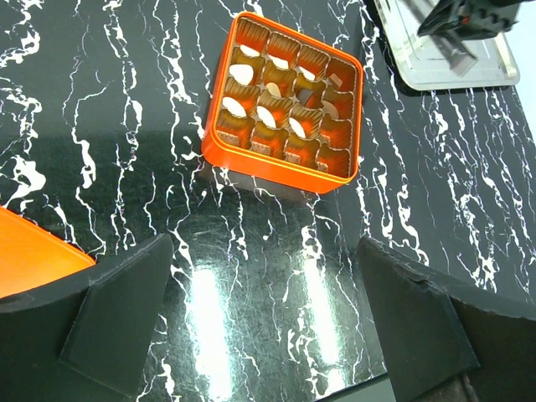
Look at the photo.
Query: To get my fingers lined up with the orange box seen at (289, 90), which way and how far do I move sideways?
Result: Right: 2.6 centimetres
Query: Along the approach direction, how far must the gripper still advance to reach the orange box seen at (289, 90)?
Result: Approx. 31.5 centimetres
